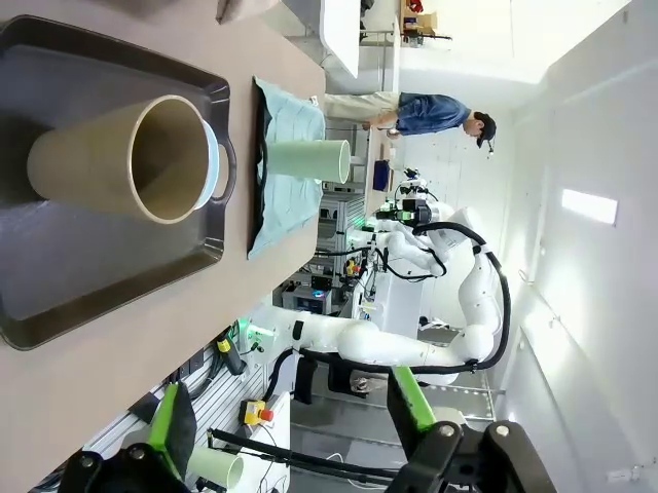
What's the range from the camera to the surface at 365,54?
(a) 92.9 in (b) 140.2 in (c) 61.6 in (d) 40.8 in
b
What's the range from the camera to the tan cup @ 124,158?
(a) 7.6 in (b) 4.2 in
a
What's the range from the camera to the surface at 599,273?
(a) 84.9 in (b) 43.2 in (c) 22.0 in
a
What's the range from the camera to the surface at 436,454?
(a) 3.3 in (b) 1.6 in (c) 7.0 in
a
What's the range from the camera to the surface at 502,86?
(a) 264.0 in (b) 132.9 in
b
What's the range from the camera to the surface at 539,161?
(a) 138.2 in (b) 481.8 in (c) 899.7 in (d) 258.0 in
a
